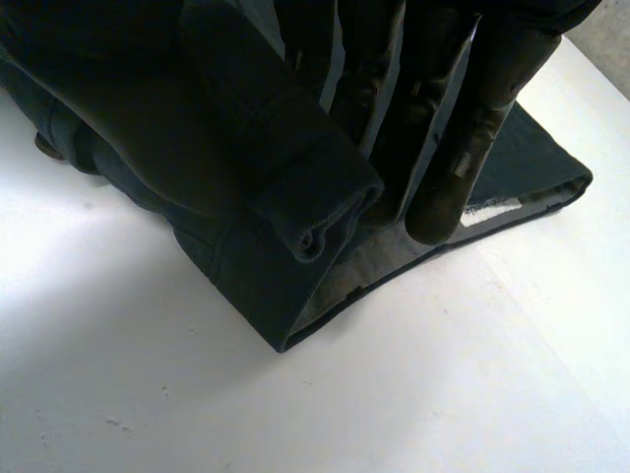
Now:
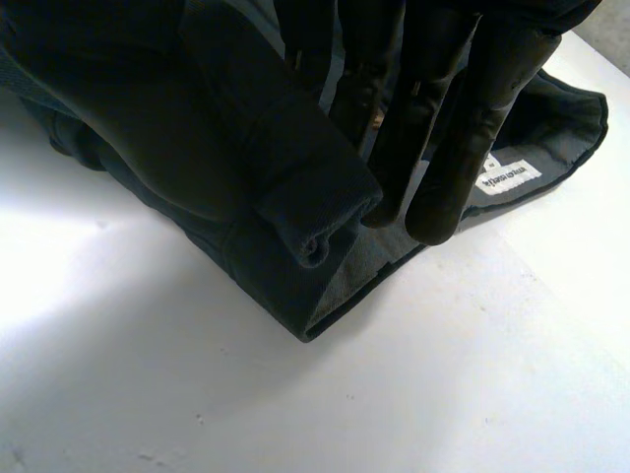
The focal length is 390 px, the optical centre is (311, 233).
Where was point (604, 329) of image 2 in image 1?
[560, 339]
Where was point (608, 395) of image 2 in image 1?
[554, 400]
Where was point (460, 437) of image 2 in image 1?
[408, 427]
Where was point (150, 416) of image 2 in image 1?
[119, 385]
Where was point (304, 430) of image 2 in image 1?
[262, 409]
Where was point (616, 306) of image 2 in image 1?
[575, 319]
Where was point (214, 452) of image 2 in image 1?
[176, 423]
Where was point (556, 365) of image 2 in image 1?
[509, 368]
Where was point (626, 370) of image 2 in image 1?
[575, 378]
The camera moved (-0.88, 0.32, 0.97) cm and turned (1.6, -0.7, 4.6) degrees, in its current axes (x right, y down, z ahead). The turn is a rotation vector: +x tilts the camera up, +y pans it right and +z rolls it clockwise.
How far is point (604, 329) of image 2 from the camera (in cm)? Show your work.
In image 1: (560, 339)
Lens distortion: small
Corrected for the turn = (560, 339) rotated by (-1.6, 0.7, -4.6) degrees = (577, 331)
Shift in x = 577 − 604 = -27 px
Pixels from centre = 577 − 311 = 266 px
Depth = (focal length × move right − pixels from centre × move ahead) ÷ shift = (390 × (-0.88) − 266 × 0.97) ÷ (-27) = (-343.2 − 258.02) ÷ (-27) = -601.22 ÷ (-27) = 22.3 cm
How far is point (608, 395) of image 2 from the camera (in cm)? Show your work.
In image 1: (554, 400)
Lens distortion: small
Corrected for the turn = (554, 400) rotated by (-1.6, 0.7, -4.6) degrees = (577, 394)
Shift in x = 577 − 608 = -31 px
Pixels from centre = 577 − 311 = 266 px
Depth = (focal length × move right − pixels from centre × move ahead) ÷ shift = (390 × (-0.88) − 266 × 0.97) ÷ (-31) = (-343.2 − 258.02) ÷ (-31) = -601.22 ÷ (-31) = 19.4 cm
